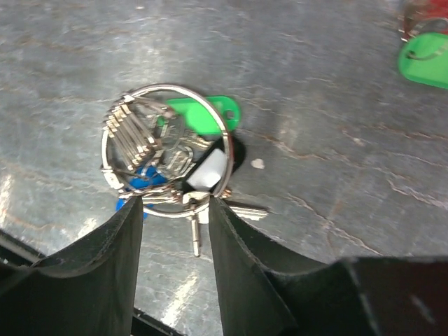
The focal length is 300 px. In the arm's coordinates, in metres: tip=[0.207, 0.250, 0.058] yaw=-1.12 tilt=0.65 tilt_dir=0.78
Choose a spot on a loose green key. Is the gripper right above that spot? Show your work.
Loose green key: at (437, 59)
Where the gripper would land: (191, 178)
Error right in the image: about 0.119 m
Error up in the image: about 0.069 m
Image right, in the arm's axes = (cos(yaw), sin(yaw)) = (cos(-1.12), sin(-1.12)) = (0.436, -0.900)
Image up, in the arm's axes = (-sin(yaw), cos(yaw)) = (0.900, 0.436)
Move = error right * image right + error up * image up = 0.119 * (0.436, -0.900) + 0.069 * (0.900, 0.436) = (0.114, -0.077) m
Target = tip + move = (0.207, 0.250) + (0.114, -0.077) = (0.321, 0.173) m
Length of the move = sqrt(0.114^2 + (-0.077)^2) = 0.138 m
Lined up (within 0.02 m)? 0.138 >= 0.02, so no
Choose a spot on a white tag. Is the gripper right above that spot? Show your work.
White tag: at (208, 170)
Where the gripper would land: (191, 178)
Error right in the image: about 0.010 m
Error up in the image: about 0.006 m
Image right, in the arm's axes = (cos(yaw), sin(yaw)) = (cos(-1.12), sin(-1.12)) = (0.436, -0.900)
Image up, in the arm's axes = (-sin(yaw), cos(yaw)) = (0.900, 0.436)
Move = error right * image right + error up * image up = 0.010 * (0.436, -0.900) + 0.006 * (0.900, 0.436) = (0.010, -0.006) m
Target = tip + move = (0.207, 0.250) + (0.010, -0.006) = (0.217, 0.244) m
Length of the move = sqrt(0.010^2 + (-0.006)^2) = 0.012 m
Lined up (within 0.02 m)? 0.012 < 0.02, so yes
